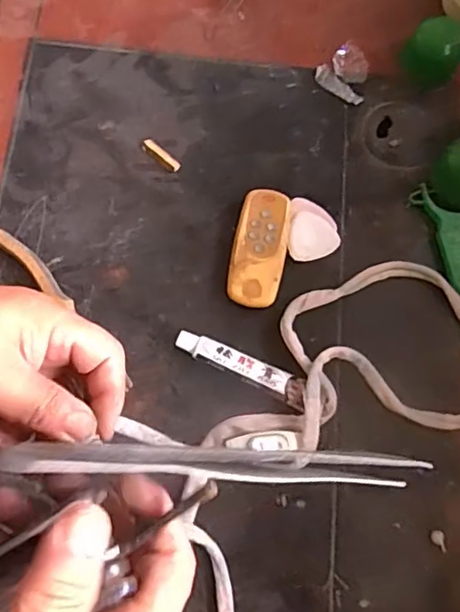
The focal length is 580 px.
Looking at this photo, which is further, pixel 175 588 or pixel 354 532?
pixel 354 532

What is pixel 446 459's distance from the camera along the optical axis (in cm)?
47.2

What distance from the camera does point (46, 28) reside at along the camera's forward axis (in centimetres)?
52.9

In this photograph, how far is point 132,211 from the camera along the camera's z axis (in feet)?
1.642

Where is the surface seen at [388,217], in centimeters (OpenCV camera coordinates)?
(14.1, -8.0, 51.5)

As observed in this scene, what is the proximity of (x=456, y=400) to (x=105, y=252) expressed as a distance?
0.314m

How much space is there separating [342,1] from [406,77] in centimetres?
10.3

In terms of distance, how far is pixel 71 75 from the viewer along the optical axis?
0.518 metres

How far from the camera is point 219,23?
0.538m

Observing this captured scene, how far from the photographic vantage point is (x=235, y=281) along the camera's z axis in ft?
1.558

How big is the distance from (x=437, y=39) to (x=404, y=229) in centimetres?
17.7

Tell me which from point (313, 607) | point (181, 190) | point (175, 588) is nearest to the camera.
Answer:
point (175, 588)

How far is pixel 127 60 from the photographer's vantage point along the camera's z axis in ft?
1.735

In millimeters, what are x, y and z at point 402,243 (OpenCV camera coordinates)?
(152, -56, 507)

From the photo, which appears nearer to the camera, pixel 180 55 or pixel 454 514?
pixel 454 514

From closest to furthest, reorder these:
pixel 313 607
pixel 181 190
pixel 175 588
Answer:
pixel 175 588, pixel 313 607, pixel 181 190

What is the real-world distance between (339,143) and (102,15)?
26.1 centimetres

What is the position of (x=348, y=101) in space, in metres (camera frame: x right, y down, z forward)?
(0.112, -0.194, 0.534)

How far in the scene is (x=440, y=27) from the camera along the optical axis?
0.508 m

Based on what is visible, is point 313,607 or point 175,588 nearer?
point 175,588

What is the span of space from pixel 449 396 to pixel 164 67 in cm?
38.6

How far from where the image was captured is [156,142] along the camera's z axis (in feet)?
1.673

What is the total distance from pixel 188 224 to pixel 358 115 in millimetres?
192
